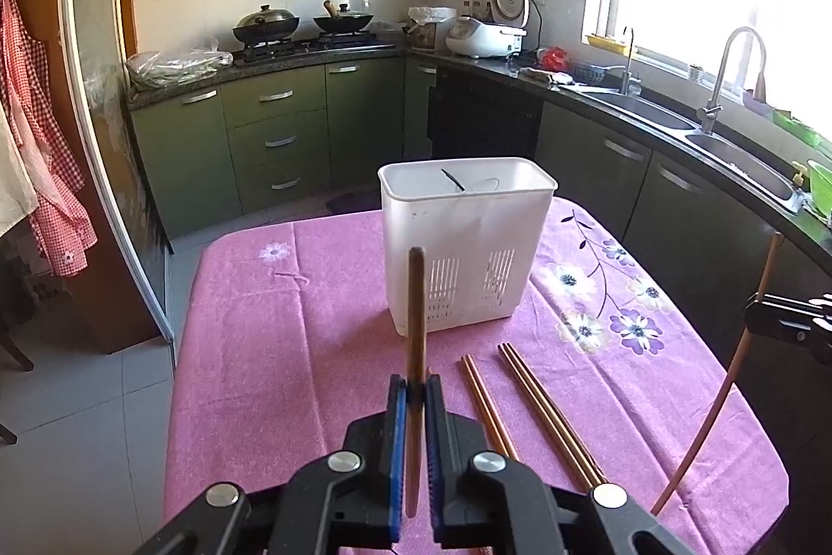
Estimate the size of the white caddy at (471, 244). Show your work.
Physical size ≈ 16.3 cm
Edge pixels: (466, 159), (476, 323)
Apparent size = sqrt((476 - 466)^2 + (323 - 159)^2) = 164 px
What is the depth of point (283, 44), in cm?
152.1
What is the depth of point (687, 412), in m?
0.313
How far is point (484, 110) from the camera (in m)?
1.290
